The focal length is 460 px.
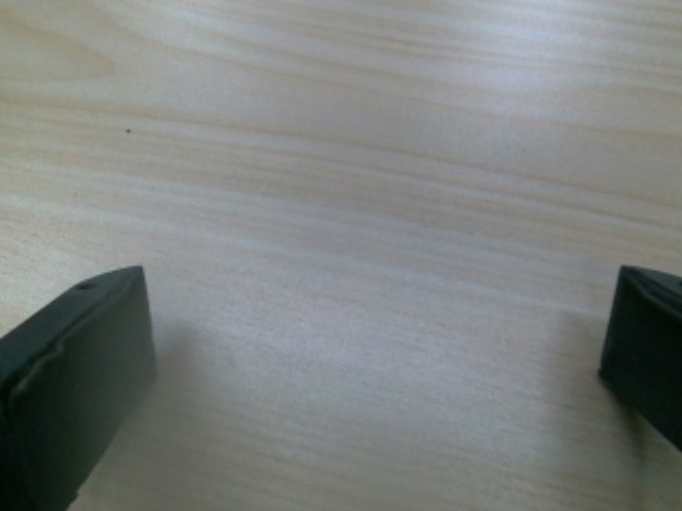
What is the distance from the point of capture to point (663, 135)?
0.132m

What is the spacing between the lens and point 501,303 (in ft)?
0.358

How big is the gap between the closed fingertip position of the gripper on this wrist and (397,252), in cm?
1.0

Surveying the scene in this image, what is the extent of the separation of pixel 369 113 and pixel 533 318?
7.2 centimetres

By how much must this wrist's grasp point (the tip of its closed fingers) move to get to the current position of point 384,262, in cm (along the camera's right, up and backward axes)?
(0.3, 0.5, -0.1)

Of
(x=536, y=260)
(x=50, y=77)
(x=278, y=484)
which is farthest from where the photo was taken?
(x=50, y=77)

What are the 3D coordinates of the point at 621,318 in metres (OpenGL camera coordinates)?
(0.050, -0.011, -0.082)

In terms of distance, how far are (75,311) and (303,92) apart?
0.095 metres

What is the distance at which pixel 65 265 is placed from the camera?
4.40 inches

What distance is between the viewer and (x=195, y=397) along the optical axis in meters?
0.099

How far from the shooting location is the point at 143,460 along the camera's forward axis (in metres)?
0.093

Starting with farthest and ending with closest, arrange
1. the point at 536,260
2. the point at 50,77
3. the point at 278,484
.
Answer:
the point at 50,77 → the point at 536,260 → the point at 278,484

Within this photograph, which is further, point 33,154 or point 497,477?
point 33,154

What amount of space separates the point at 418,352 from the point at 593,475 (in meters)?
0.042

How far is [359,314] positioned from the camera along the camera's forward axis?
0.107 m

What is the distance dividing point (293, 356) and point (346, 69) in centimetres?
8.9

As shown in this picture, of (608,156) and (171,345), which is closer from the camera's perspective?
(171,345)

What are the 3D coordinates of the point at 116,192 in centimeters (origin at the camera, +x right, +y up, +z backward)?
(-5.9, 1.7, -12.1)

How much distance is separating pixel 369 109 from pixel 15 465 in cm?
11.5

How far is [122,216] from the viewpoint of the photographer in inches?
4.65

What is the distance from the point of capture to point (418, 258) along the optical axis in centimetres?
11.4

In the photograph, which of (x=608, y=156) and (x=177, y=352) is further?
(x=608, y=156)

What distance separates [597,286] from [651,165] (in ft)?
0.141

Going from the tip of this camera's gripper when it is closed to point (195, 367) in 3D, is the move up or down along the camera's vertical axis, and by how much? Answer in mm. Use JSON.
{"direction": "down", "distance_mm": 18}

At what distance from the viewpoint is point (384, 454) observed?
0.094 meters

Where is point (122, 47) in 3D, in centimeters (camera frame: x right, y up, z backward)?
(-6.9, 6.5, -14.4)

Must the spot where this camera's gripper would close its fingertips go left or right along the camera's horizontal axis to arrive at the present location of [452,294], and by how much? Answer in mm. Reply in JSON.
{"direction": "right", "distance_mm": 19}
